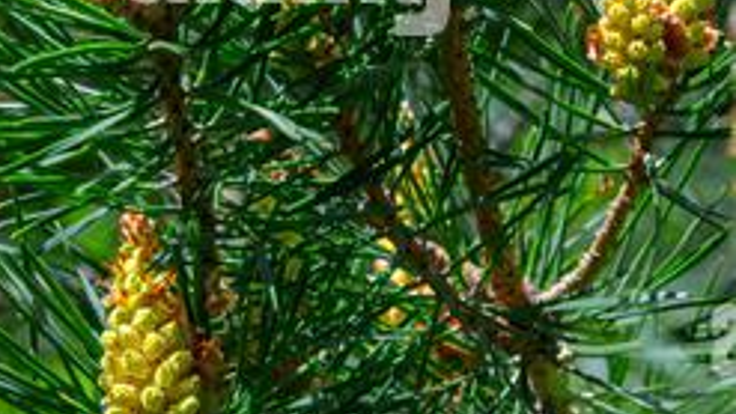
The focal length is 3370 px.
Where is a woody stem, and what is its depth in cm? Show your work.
Position in the image: (612, 218)
Edge pixels: (552, 302), (662, 105)
Apparent span = √((662 − 552)² + (302 − 105)²) = 226 px
Actual span ≈ 3.1 cm
Distance from the camera = focal length × actual span / apparent span = 3370 × 3.1 / 226 = 46.2 cm
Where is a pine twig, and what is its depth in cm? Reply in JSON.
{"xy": [516, 296], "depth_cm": 46.6}
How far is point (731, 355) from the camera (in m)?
0.50
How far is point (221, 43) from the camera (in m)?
0.41
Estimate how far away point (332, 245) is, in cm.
45.5
